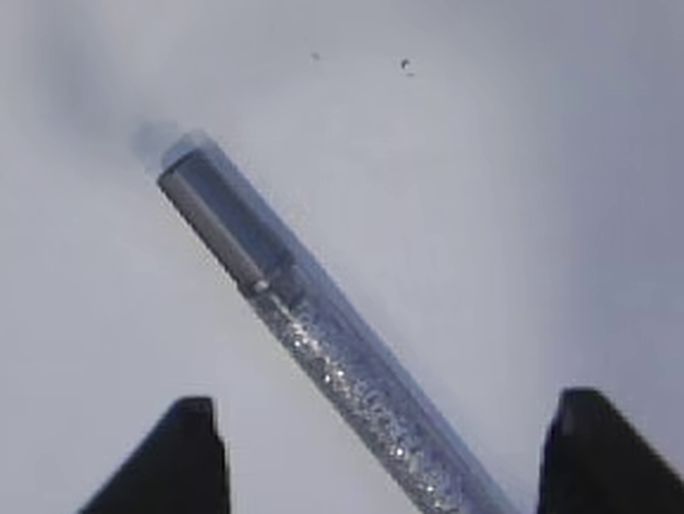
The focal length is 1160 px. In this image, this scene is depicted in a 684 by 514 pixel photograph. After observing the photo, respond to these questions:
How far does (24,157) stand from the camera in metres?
0.25

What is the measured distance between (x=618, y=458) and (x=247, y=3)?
0.16 metres

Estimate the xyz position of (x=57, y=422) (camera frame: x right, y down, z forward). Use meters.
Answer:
(-0.065, 0.038, 0.273)

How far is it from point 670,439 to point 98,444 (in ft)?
0.44

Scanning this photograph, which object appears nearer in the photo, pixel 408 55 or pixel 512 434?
pixel 408 55

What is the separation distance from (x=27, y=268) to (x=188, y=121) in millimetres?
49

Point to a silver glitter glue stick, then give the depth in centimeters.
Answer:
(342, 356), 25.6 centimeters

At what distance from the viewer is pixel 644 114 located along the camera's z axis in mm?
250

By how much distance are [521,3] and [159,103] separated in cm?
8.0

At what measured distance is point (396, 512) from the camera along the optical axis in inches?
11.04

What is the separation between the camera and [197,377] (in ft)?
0.88

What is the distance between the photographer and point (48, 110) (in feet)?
0.82

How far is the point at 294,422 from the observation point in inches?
10.75

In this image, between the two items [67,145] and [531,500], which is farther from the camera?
[531,500]

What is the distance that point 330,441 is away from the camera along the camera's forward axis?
10.81 inches

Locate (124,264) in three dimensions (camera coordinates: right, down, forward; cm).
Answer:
(-4.8, 0.1, 26.1)

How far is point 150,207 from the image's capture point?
0.841ft
